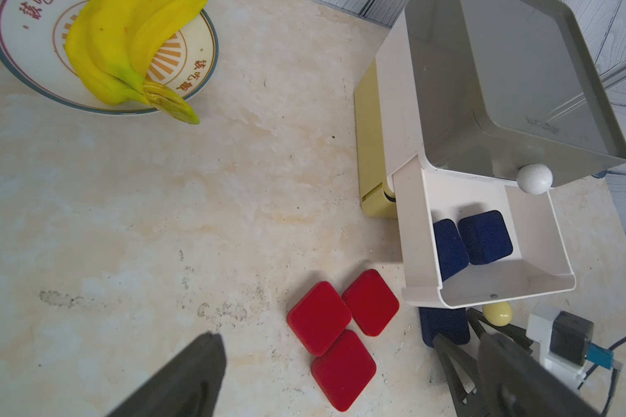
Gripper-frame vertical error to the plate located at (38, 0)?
Up: 4.7in.
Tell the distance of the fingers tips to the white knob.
9.6in.
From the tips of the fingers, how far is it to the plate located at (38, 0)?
17.4in.
